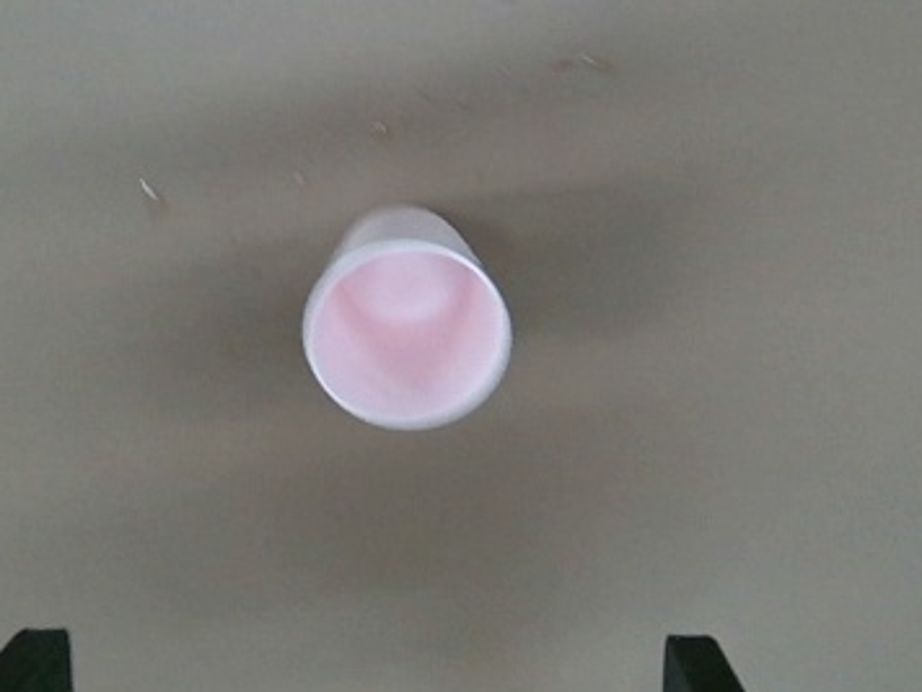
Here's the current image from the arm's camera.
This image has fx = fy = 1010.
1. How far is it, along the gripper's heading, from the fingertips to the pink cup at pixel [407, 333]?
29.4 cm.
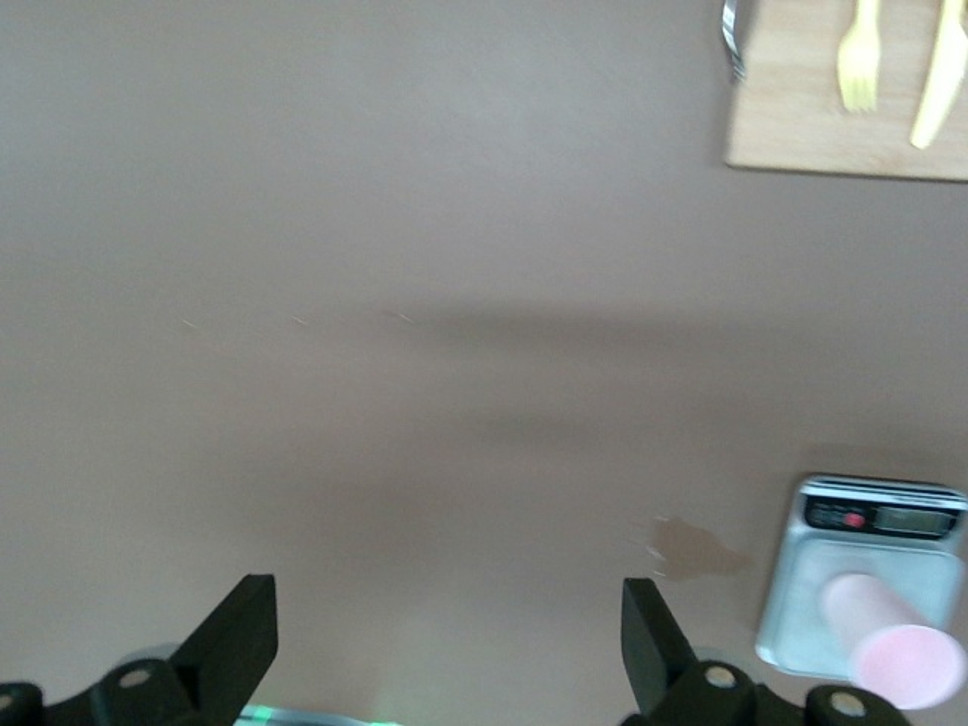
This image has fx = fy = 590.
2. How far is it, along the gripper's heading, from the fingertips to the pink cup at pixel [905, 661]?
25.4 cm.
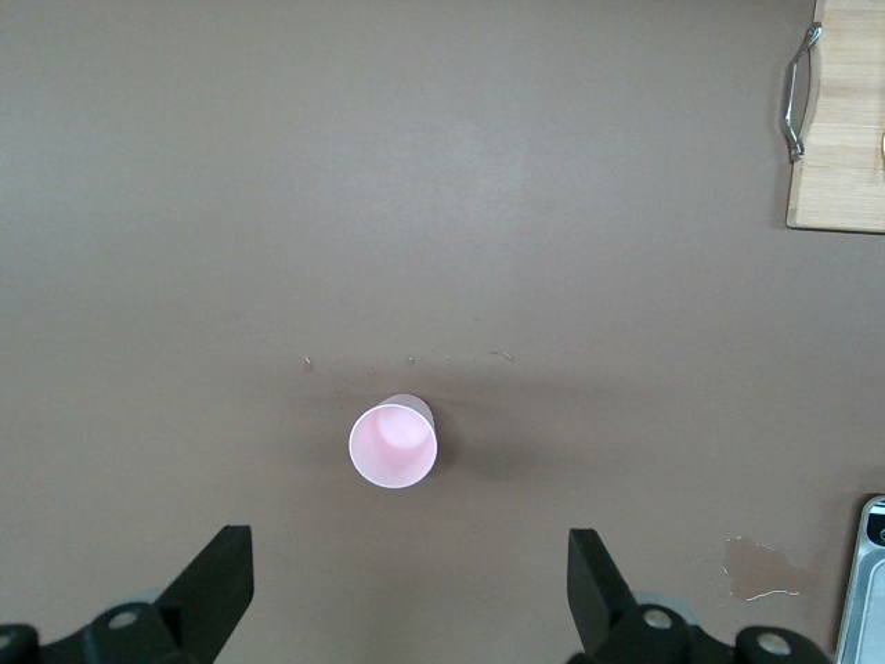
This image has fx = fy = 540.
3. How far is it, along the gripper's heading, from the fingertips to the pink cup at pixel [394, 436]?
37.3 cm.
